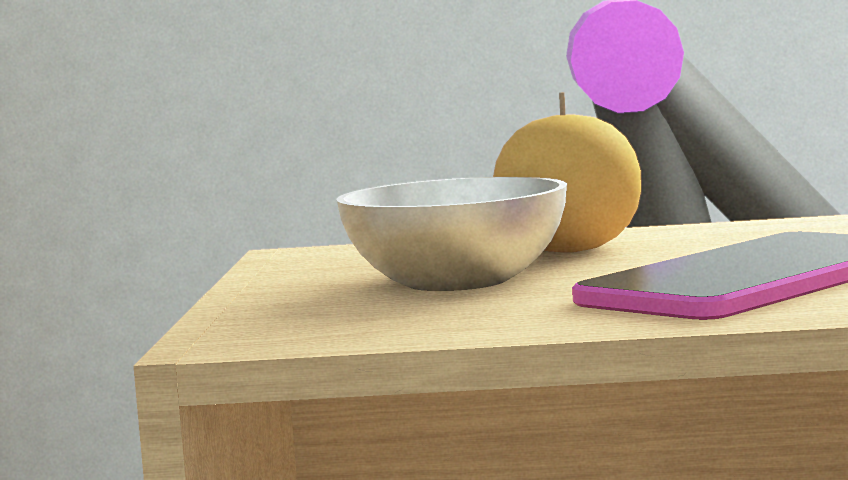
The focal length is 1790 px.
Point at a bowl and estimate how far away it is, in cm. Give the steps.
Location: (454, 230)
Edges: (352, 241), (557, 227)
Span in pixels = sqrt((557 - 352)**2 + (241 - 227)**2) = 205 px
Physical span ~ 8.2 cm
Depth = focal length * physical span / span in pixels = 1790 * 8.2 / 205 = 71.6 cm
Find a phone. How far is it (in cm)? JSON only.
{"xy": [724, 278], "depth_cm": 65.6}
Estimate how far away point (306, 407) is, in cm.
87.8
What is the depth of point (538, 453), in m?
0.875
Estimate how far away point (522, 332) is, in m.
0.623
